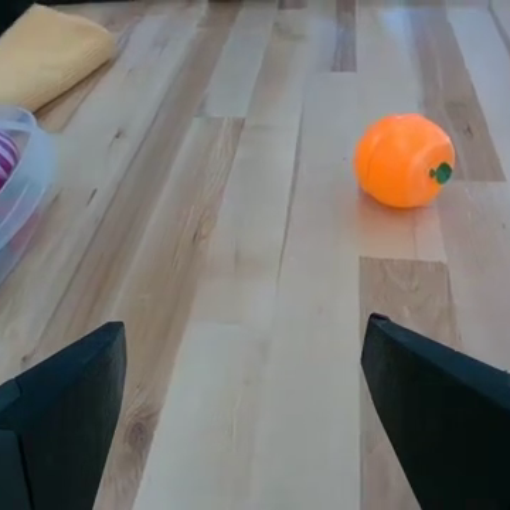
| gripper opening for the orange fruit (mm) | 56 |
| nearer item, the folded orange cloth vs the orange fruit | orange fruit |
